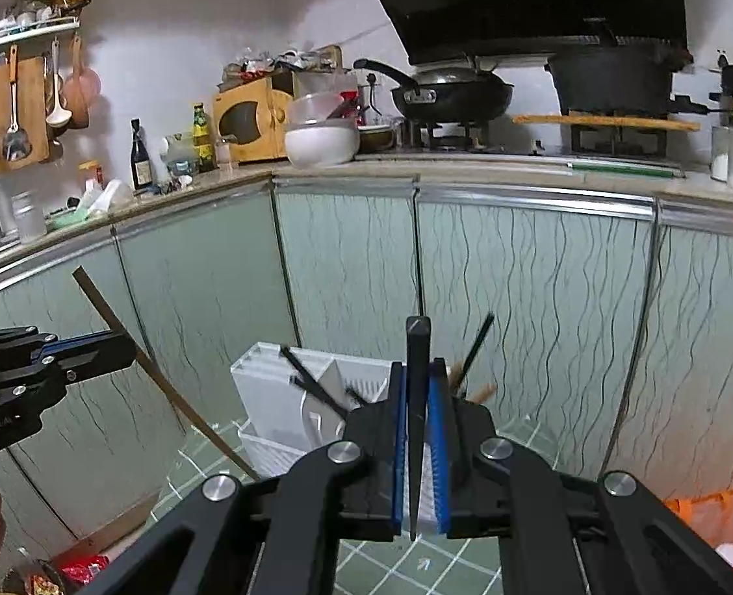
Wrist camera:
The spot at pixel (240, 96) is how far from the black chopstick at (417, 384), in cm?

The distance is about 140.5 cm.

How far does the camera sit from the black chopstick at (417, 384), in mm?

Depth: 113 mm.

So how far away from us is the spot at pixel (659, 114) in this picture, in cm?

I'd estimate 58.1 cm.

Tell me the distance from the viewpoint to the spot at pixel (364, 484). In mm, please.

About 76 mm from the camera.

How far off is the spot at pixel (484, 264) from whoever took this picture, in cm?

70.7 cm from the camera.

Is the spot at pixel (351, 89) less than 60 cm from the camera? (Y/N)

N

